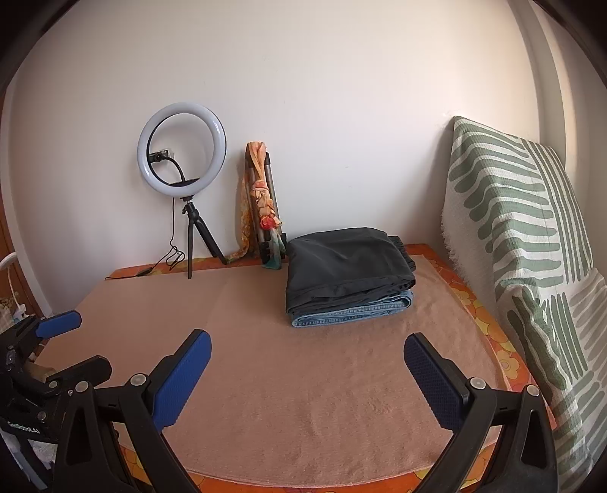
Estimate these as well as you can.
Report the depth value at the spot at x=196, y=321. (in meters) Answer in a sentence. In camera coordinates, the spot at x=196, y=321 has a depth of 0.426 meters.
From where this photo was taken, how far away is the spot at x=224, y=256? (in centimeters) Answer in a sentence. The range from the camera to the spot at x=224, y=256 is 62.3 centimeters.
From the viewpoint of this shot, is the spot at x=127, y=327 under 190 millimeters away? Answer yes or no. No.
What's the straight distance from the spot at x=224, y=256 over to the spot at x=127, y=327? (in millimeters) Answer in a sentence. The distance of the spot at x=224, y=256 from the spot at x=127, y=327 is about 324 millimeters.
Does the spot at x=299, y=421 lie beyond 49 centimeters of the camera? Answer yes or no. No.
